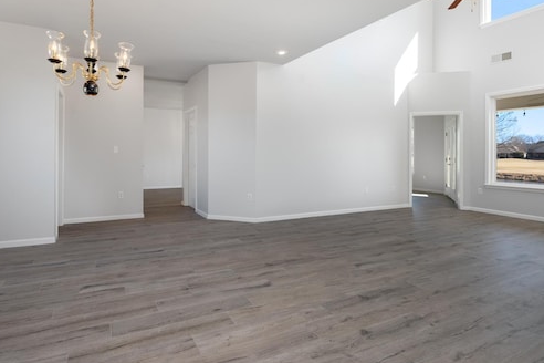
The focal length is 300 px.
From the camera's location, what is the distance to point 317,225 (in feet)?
17.6

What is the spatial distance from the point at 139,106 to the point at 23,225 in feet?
9.03

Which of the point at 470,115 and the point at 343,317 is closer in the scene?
the point at 343,317

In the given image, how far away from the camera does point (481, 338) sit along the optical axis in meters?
2.16

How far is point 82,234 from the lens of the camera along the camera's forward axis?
4554 millimetres

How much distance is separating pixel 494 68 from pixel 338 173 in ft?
12.8

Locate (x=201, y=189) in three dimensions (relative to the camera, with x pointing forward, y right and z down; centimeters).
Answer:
(603, -143, 15)

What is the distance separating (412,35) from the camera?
727cm

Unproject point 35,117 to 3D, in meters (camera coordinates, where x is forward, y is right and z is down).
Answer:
(3.79, -3.15, -0.85)

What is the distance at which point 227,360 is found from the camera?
6.06 feet

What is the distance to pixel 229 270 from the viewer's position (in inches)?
128

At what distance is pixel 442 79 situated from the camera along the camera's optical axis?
274 inches

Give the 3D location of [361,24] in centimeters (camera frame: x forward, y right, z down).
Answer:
(371, 110, -197)

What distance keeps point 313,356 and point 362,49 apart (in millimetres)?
6250

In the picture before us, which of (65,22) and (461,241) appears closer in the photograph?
(65,22)

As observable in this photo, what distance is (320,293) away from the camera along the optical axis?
276 centimetres

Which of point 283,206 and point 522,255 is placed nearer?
point 522,255

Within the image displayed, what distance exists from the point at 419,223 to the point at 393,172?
5.52 ft

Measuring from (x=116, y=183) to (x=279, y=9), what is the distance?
4278mm

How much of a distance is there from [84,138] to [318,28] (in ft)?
14.5

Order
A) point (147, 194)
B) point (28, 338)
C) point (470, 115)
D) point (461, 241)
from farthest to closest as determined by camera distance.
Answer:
1. point (147, 194)
2. point (470, 115)
3. point (461, 241)
4. point (28, 338)

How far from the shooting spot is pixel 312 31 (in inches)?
155

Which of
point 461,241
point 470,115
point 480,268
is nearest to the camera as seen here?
point 480,268
